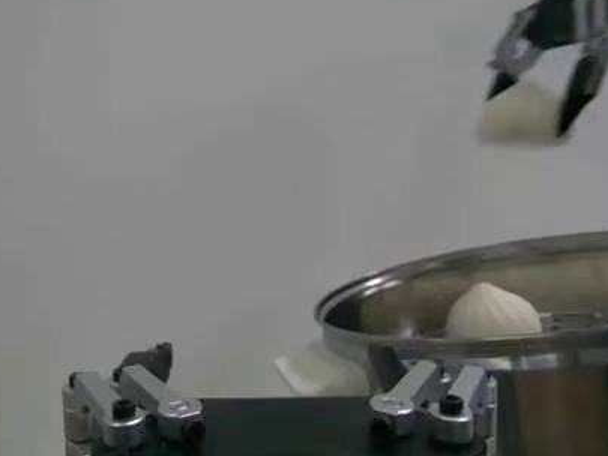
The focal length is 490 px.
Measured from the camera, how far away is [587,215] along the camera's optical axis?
30.64 inches

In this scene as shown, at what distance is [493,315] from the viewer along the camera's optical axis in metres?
0.431

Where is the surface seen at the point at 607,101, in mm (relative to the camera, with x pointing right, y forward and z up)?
(441, 777, 185)

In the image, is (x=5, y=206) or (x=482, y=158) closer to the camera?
(x=5, y=206)

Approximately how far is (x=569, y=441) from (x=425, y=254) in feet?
1.559

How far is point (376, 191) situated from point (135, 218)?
32.5cm

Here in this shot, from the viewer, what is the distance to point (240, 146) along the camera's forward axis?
64.2cm

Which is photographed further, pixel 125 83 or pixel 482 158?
pixel 482 158

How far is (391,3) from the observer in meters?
0.688

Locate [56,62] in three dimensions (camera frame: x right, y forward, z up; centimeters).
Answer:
(-30.4, 57.4, 20.4)

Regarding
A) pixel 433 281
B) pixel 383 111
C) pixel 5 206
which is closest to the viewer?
pixel 433 281

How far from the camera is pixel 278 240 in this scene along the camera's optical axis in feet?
2.172

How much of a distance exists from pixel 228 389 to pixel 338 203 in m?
0.292

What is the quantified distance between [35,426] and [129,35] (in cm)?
51.2

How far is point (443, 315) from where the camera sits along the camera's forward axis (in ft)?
1.629

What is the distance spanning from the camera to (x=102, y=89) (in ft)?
1.939

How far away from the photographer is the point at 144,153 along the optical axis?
1.999ft

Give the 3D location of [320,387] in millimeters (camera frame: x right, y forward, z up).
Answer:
(9, 306, -99)

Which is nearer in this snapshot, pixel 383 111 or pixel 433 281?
pixel 433 281

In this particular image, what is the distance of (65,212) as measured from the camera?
586mm

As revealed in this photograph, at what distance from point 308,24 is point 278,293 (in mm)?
358

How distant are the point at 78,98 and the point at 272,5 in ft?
0.906

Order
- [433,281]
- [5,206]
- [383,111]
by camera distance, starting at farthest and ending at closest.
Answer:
[383,111]
[5,206]
[433,281]
